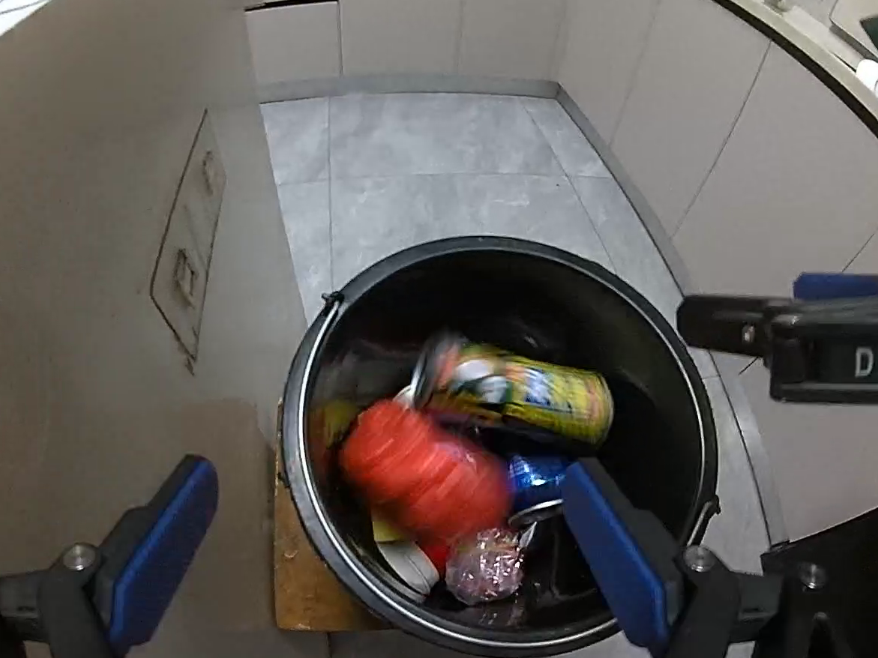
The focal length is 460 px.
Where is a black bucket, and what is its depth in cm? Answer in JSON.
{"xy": [693, 396], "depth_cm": 22.9}
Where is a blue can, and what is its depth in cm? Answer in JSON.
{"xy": [537, 478], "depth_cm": 31.1}
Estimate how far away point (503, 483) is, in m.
0.307
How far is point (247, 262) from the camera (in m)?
0.432
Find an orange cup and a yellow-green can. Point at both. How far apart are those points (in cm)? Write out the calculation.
Orange cup: pixel (423, 482), depth ≈ 28.5 cm
Yellow-green can: pixel (529, 400), depth ≈ 27.5 cm
Offset across the image ≈ 8.5 cm
Depth offset = 28.5 − 27.5 = 1.0 cm
Distance = √(offset across the image² + depth offset²) = √(8.5² + 1.0²) = 8.6 cm
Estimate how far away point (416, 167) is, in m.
1.361
